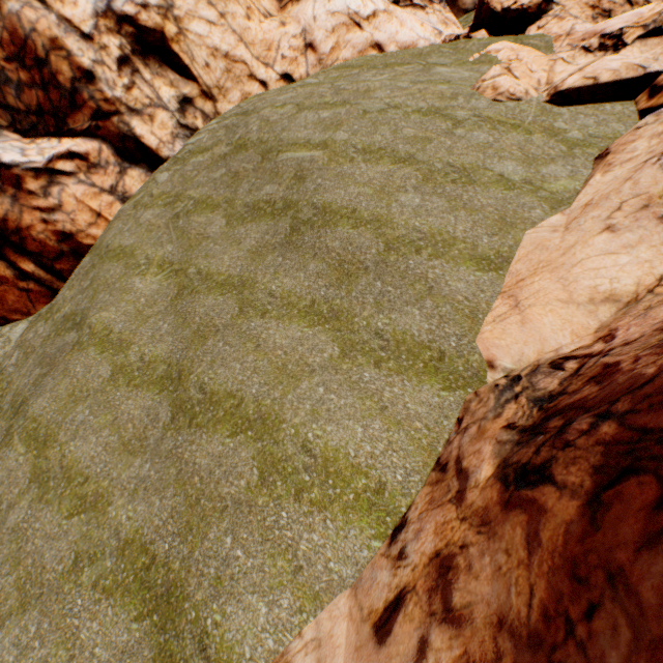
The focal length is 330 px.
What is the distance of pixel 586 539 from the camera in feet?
8.62

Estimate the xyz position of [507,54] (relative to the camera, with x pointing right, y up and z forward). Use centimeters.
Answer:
(778, 1227, 1468)

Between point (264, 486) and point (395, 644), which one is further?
point (264, 486)

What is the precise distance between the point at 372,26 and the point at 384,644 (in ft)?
92.0

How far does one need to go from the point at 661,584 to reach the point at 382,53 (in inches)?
950

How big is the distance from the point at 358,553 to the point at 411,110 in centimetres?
1389

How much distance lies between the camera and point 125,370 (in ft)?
31.1

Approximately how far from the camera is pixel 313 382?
702 centimetres

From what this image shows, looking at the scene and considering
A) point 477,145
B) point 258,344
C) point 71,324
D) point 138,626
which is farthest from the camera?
point 71,324

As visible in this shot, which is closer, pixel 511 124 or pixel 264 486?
pixel 264 486

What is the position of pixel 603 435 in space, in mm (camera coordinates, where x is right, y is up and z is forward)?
(2552, -977, 3111)

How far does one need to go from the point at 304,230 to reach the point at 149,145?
40.5ft

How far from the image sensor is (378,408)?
21.4 ft

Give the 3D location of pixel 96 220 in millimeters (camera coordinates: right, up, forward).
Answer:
(-12177, 5779, 17203)

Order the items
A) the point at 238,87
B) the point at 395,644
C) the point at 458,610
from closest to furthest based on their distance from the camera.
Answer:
the point at 458,610 → the point at 395,644 → the point at 238,87

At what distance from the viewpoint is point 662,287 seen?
5.29 m

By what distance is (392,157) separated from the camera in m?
10.8

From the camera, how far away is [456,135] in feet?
35.9

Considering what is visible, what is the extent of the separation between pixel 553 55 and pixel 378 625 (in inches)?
752

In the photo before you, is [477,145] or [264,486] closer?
[264,486]

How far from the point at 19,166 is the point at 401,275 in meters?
19.2

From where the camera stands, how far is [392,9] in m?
20.9

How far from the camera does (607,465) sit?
2.88 metres
